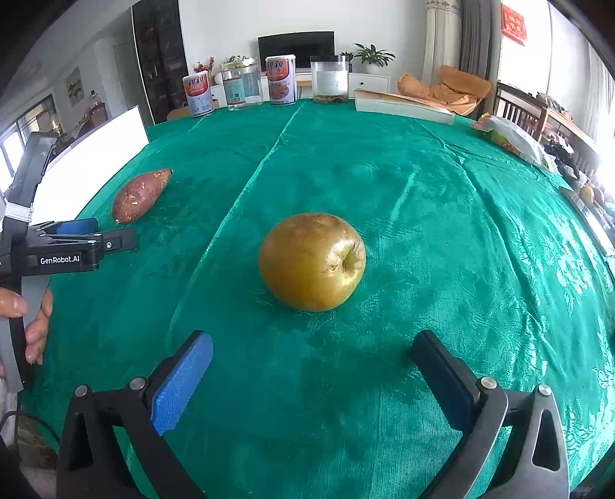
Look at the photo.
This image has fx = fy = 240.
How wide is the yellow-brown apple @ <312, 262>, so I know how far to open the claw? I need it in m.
Best guess: 0.051 m.
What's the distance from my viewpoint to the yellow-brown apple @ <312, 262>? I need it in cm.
9.5 cm or so.
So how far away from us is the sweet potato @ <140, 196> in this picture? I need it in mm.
It's about 178 mm away.
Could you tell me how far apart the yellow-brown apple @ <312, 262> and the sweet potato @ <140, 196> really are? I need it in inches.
I get 7.7 in.
